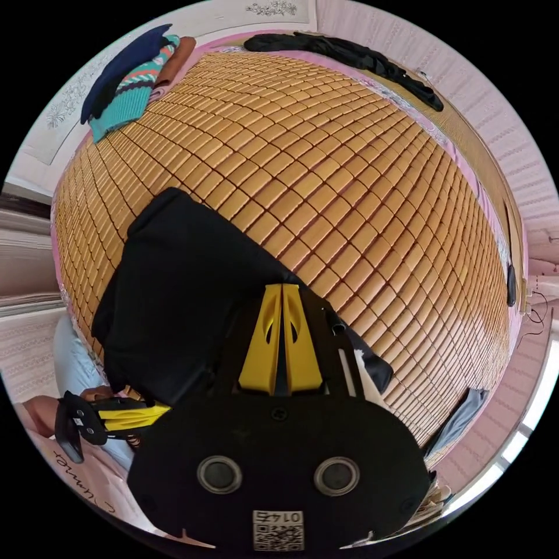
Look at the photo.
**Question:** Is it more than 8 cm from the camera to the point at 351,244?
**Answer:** yep

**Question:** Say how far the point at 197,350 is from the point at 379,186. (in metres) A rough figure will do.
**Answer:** 0.31

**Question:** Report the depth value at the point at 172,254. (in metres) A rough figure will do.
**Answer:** 0.16

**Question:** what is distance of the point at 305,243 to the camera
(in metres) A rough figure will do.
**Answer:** 0.18

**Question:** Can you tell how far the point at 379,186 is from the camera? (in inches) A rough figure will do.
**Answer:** 7

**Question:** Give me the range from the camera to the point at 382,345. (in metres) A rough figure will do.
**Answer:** 0.18

